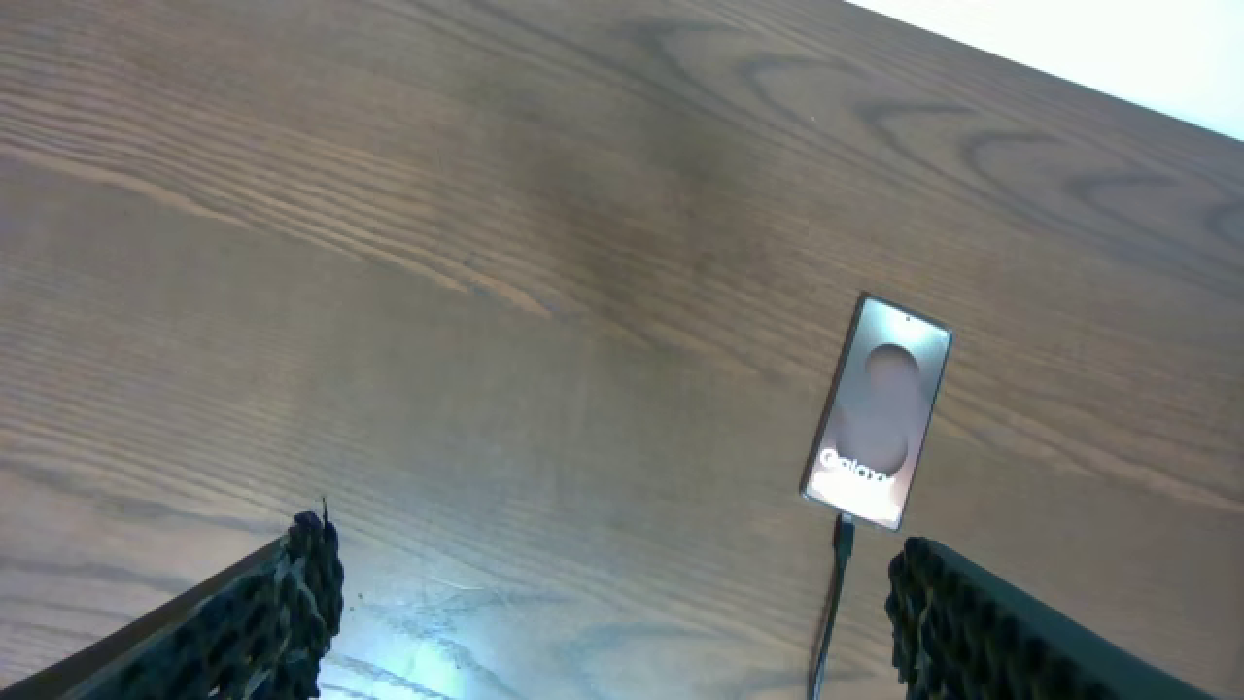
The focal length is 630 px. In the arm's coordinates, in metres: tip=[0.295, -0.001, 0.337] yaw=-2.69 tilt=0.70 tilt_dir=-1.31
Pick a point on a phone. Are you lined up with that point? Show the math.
Phone: at (891, 366)
Spot straight below the gripper: (542, 514)
Error right in the picture: about 0.257 m
Error up in the picture: about 0.109 m
Picture right, in the arm's axes = (cos(yaw), sin(yaw)) = (cos(-2.69), sin(-2.69)) = (-0.900, -0.436)
Picture up, in the arm's axes = (-sin(yaw), cos(yaw)) = (0.436, -0.900)
Move = error right * picture right + error up * picture up = 0.257 * (-0.900, -0.436) + 0.109 * (0.436, -0.900) = (-0.184, -0.210) m
New position = tip + move = (0.295, -0.001) + (-0.184, -0.210) = (0.111, -0.211) m
Distance to move = sqrt((-0.184)^2 + (-0.210)^2) = 0.279 m
Lined up (within 0.02 m)? 0.279 >= 0.02, so no
